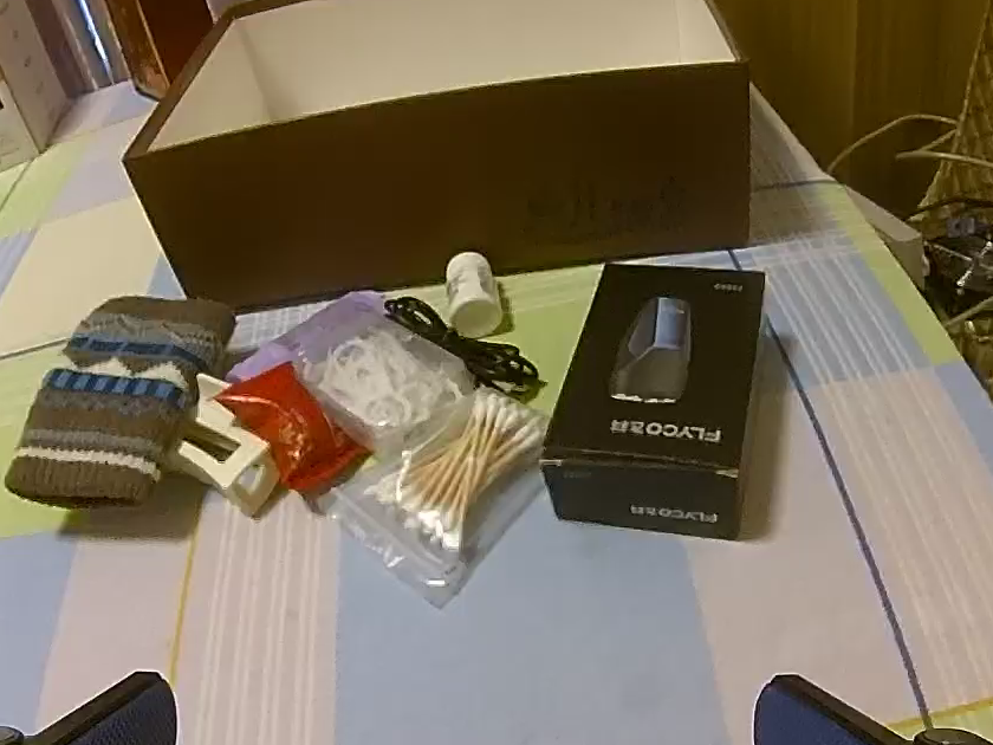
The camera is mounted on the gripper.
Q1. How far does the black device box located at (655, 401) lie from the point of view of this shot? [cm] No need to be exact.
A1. roughly 35 cm

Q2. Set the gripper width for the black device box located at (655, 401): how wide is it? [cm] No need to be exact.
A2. roughly 8 cm

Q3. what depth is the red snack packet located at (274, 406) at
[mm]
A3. roughly 402 mm

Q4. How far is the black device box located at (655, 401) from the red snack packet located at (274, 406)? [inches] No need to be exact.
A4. roughly 7 in

